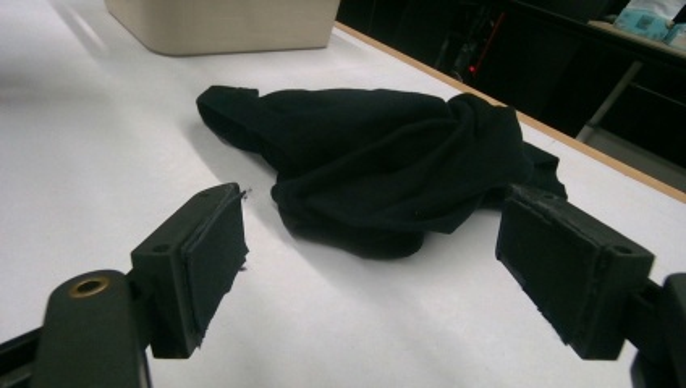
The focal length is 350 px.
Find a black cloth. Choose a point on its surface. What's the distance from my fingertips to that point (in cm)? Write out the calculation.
Where the fingertips would meet: at (370, 214), depth ≈ 11.2 cm
Black cloth: at (392, 159), depth ≈ 22.0 cm
Forward = object depth - fingertip depth = 22.0 - 11.2 = 10.8 cm
Right of the fingertips ≈ 2.2 cm
Down from the fingertips ≈ -2.8 cm
Distance = √(forward² + right² + down²) = √(10.8² + 2.2² + (-2.8)²) = 11.4 cm
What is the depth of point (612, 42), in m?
0.912
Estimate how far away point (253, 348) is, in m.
0.149
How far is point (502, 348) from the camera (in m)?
0.176
